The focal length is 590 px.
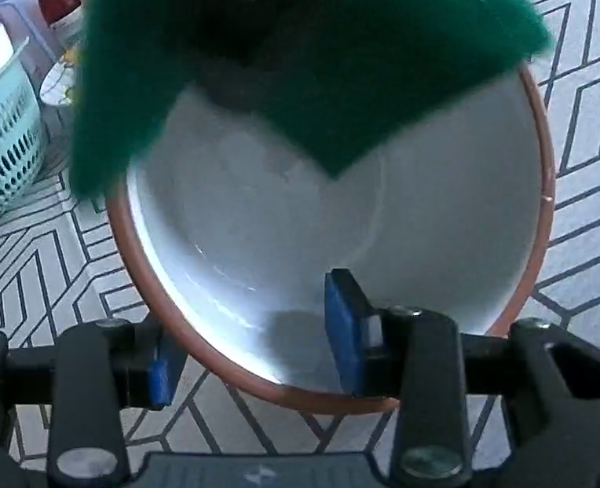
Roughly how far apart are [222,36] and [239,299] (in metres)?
0.072

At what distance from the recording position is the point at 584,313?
5.91 inches

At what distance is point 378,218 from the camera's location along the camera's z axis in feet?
0.492

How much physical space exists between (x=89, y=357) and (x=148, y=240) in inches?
1.17

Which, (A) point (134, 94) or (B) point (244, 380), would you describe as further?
(B) point (244, 380)

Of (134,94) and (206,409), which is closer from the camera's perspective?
(134,94)

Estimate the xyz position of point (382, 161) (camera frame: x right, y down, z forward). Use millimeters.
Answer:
(21, -21, 147)

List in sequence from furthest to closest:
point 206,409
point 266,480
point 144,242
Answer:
point 206,409 → point 144,242 → point 266,480

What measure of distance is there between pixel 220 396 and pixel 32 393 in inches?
3.76

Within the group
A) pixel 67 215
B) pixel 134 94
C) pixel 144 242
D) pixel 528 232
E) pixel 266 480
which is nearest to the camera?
pixel 266 480

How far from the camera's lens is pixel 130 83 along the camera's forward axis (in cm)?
8.1

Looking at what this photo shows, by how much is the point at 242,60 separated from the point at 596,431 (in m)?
0.069

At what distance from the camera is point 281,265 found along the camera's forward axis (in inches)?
5.65

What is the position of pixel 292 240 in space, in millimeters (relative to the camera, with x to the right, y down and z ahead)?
(-2, -1, 145)

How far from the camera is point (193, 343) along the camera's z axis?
0.117m

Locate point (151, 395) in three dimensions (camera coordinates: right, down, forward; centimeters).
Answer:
(-2.7, 2.9, 10.6)

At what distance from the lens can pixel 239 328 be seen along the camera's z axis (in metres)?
0.130

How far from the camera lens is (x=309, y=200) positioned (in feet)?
0.476

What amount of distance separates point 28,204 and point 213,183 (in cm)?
26.7

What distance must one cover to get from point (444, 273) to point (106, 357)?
8.6 cm

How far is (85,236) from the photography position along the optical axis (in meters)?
0.292

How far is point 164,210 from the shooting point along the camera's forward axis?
0.124 metres
